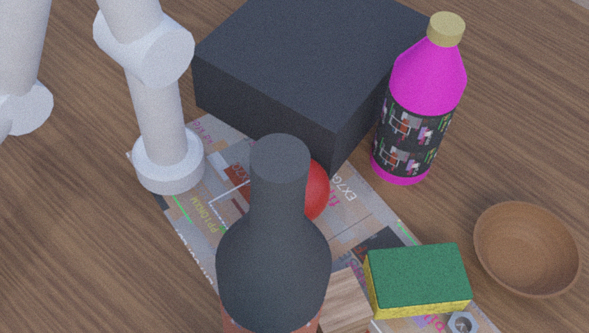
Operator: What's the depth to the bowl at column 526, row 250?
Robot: It's about 60.1 centimeters away.
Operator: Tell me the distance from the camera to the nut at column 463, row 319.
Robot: About 55.1 centimeters from the camera.
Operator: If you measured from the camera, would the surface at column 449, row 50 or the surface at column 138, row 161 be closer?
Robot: The surface at column 449, row 50.
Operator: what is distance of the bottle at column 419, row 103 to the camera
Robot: Around 53.2 centimeters.
